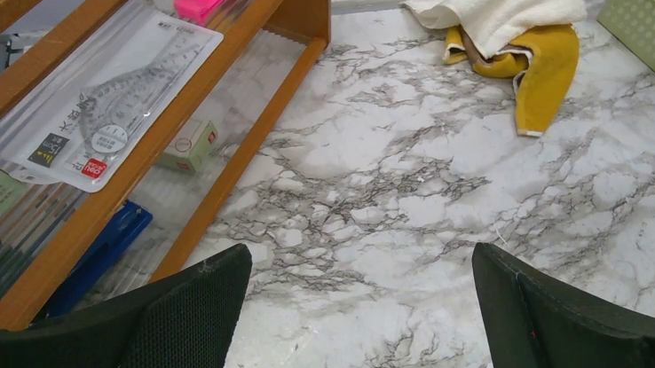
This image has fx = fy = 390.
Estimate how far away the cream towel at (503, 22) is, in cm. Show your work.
Real size ≈ 22.3 cm
Opposite edges: (420, 22), (575, 22)
Apparent size = 575 - 420 = 155 px
Distance = focal length * real size / apparent size = 390 * 22.3 / 155 = 56.1 cm
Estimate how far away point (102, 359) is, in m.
0.069
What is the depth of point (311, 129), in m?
0.496
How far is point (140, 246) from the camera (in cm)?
40.9
